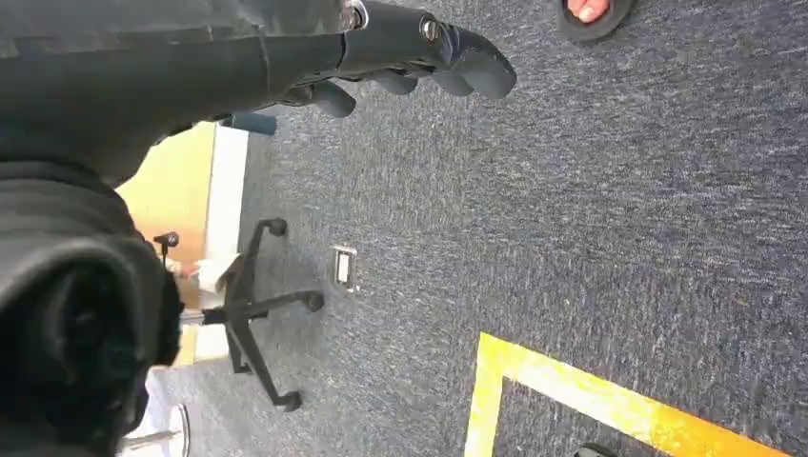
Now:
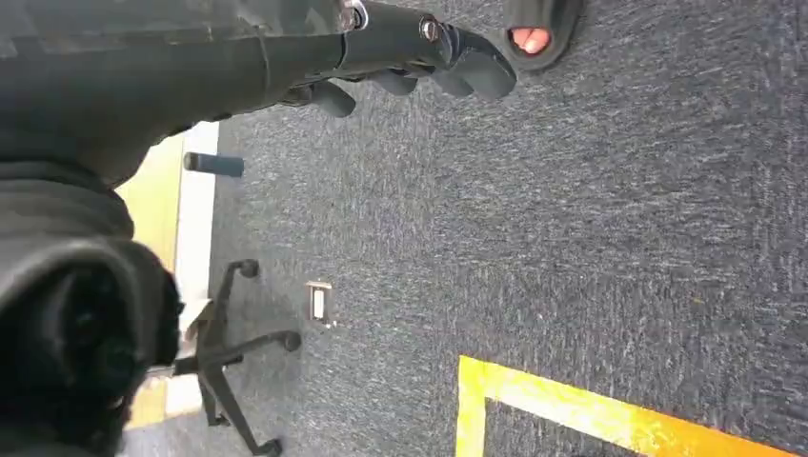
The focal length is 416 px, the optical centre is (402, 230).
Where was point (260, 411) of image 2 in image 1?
[282, 364]
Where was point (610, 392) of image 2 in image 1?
[633, 386]
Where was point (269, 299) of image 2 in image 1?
[295, 259]
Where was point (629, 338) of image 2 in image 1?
[660, 334]
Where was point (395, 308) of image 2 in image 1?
[419, 280]
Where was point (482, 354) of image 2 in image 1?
[503, 333]
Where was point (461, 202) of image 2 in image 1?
[495, 177]
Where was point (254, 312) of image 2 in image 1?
[281, 270]
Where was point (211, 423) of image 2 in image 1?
[236, 370]
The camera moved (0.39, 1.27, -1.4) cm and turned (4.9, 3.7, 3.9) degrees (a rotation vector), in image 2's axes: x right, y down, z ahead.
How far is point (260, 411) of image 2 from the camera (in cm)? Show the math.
Same point in image 1: (282, 364)
Lens distortion: small
Without the rotation = (282, 364) rotated by (-4.9, -3.7, -3.9) degrees = (259, 417)
Disparity in y = 417 − 411 = 6 px, too small to triangulate
Estimated depth ≈ 138.2 cm
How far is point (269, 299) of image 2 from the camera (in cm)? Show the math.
Same point in image 1: (295, 259)
Lens distortion: small
Without the rotation = (295, 259) rotated by (-4.9, -3.7, -3.9) degrees = (268, 304)
Disparity in y = 304 − 299 = 5 px, too small to triangulate
Estimated depth ≈ 134.7 cm
